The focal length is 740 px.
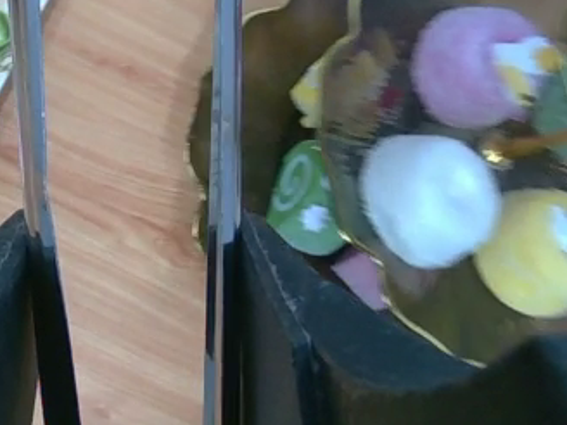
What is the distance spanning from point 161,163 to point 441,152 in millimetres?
171

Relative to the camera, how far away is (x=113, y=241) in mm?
414

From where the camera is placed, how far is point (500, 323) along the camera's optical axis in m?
0.354

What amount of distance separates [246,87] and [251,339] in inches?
13.14

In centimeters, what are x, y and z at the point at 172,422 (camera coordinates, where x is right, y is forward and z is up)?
(-6.4, 42.4, -11.7)

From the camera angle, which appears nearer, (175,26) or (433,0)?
(433,0)

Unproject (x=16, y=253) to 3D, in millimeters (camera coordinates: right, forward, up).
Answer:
(-42, 112, -7)

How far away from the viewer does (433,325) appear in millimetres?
339

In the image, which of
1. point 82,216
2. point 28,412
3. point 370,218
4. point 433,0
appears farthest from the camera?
point 82,216

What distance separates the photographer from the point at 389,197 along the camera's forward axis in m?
0.318

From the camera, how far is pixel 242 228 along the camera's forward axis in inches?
5.18

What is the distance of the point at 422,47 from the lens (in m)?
0.342

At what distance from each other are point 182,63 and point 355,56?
144 mm

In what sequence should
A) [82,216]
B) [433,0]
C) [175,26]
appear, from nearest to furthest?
[433,0], [82,216], [175,26]

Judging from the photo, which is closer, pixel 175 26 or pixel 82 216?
pixel 82 216

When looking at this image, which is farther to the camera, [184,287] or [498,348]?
[184,287]

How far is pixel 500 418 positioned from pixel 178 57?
410 mm

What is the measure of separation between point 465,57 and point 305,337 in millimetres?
269

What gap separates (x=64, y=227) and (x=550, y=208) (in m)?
0.240

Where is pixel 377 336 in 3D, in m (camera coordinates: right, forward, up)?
(0.010, 0.089, -0.014)

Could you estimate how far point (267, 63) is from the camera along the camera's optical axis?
43.2 centimetres

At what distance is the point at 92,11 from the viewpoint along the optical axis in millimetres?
414

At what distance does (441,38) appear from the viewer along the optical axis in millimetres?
338
